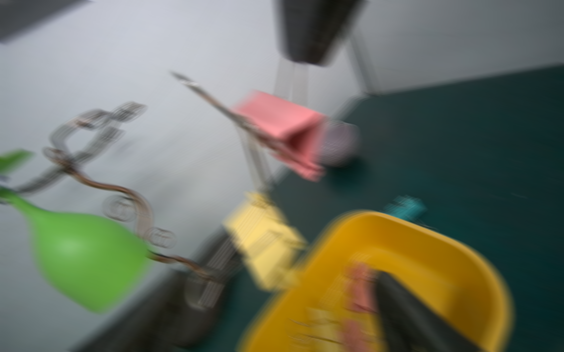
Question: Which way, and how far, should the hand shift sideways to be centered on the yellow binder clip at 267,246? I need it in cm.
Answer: 0.5 cm left.

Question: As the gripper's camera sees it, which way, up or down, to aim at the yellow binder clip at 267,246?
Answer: Up.

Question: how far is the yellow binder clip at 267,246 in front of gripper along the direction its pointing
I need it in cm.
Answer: 0.9 cm.

